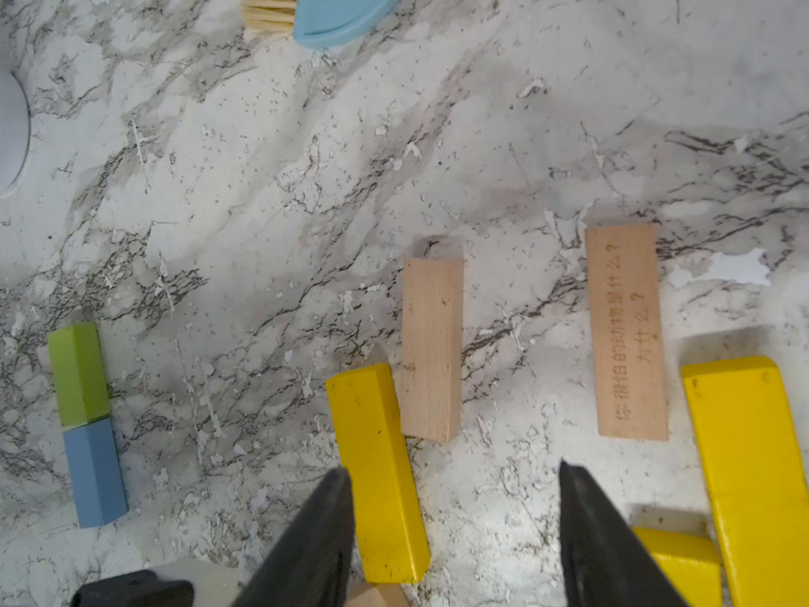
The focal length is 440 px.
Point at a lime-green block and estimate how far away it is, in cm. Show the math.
Position in the image: (72, 343)
Opposite edges: (53, 378), (103, 370)
Size in pixels = sqrt((103 - 53)^2 + (378 - 370)^2) = 51 px
Actual size: about 3.2 cm
Depth = focal length * actual size / size in pixels = 440 * 3.2 / 51 = 27.6 cm
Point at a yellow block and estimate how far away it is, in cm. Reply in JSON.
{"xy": [735, 392], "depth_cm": 15.3}
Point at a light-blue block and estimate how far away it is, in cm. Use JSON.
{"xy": [89, 441], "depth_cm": 28.2}
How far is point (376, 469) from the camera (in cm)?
20.6
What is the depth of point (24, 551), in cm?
33.5
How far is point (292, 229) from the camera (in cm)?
24.0
